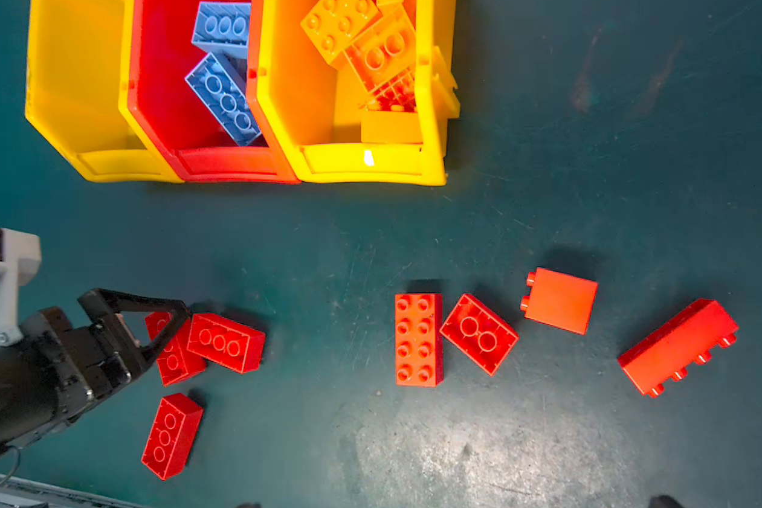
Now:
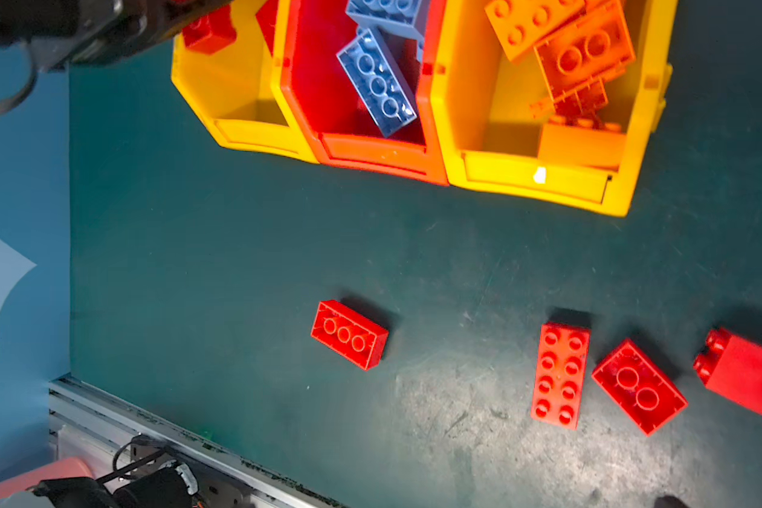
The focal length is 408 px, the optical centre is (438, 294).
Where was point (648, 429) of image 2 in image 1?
[491, 369]
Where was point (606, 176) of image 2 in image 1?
[418, 148]
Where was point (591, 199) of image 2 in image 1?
[414, 172]
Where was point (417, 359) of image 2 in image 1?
[296, 356]
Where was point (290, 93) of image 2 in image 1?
[139, 113]
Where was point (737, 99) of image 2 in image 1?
[521, 82]
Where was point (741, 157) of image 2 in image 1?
[531, 127]
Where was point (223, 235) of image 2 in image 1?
[99, 272]
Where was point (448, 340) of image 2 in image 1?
[322, 331]
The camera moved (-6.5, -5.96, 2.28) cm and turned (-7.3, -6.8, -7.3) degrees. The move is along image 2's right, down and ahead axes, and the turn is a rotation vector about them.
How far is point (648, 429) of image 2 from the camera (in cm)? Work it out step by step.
In image 1: (491, 369)
Lens distortion: small, but non-square pixels can throw off triangulation
Estimated depth ~ 25.2 cm
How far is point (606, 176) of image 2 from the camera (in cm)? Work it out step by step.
In image 1: (418, 148)
Lens distortion: small, but non-square pixels can throw off triangulation
Estimated depth ~ 23.5 cm
